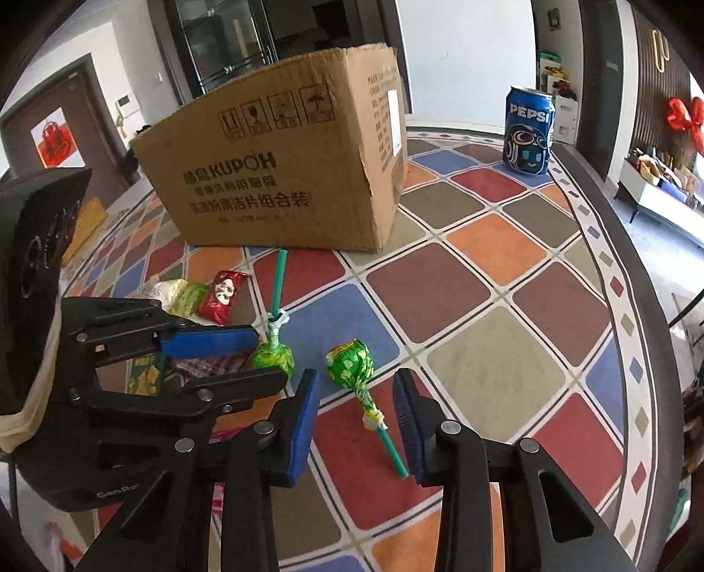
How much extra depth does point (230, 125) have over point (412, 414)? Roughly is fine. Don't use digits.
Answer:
Two inches
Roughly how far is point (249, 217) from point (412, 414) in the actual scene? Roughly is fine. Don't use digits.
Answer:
Eight inches
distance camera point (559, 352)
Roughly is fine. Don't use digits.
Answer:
Five inches
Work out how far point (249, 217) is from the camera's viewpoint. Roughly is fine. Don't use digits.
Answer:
Eight inches
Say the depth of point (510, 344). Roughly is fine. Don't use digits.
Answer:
Six inches
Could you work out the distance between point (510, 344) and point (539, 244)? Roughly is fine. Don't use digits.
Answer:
Four inches
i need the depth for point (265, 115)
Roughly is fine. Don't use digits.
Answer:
Five inches
